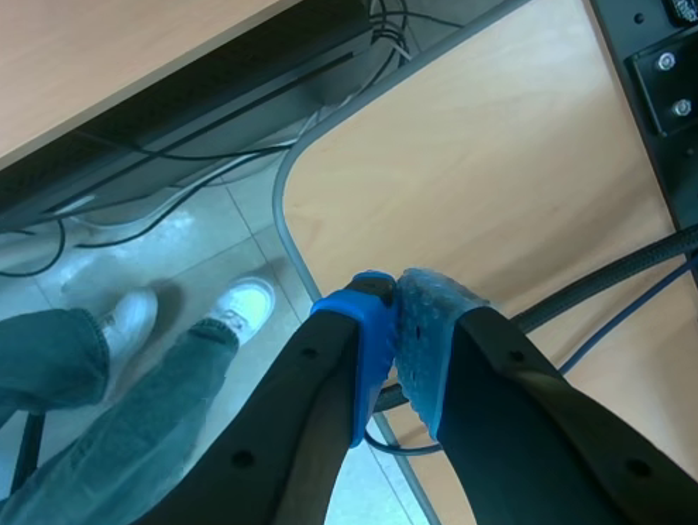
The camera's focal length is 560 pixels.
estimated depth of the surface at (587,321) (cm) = 39
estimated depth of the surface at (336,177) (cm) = 37
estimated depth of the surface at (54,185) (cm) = 55
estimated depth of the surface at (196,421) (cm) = 87
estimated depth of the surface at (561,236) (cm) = 37
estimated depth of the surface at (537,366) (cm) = 9
